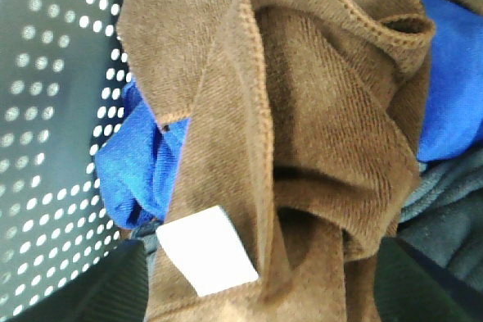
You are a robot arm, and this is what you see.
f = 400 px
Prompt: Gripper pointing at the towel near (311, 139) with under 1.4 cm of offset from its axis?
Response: No

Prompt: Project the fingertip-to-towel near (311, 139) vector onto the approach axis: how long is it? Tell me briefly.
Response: Around 4.2 cm forward.

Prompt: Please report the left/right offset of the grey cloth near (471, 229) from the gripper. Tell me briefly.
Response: 10.1 cm to the right or so.

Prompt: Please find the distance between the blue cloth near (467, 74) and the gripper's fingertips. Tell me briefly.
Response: I'd put it at 13.4 cm.

